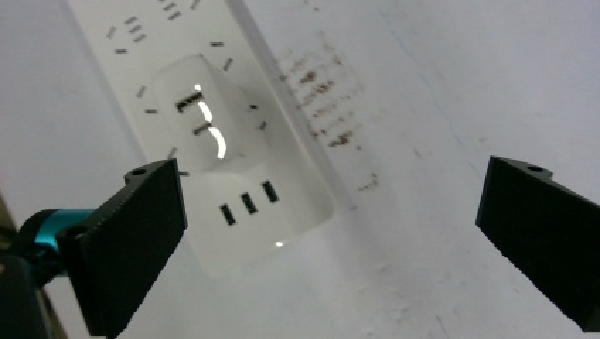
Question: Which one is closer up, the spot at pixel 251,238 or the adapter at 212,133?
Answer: adapter at 212,133

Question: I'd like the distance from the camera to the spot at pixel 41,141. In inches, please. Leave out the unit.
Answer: 8.8

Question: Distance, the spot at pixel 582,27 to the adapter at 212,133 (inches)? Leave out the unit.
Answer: 8.5

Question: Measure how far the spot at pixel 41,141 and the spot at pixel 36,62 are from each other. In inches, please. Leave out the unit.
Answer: 2.3

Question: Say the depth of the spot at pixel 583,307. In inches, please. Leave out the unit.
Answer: 2.5

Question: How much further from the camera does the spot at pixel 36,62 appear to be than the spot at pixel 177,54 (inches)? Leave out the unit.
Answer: 1.7

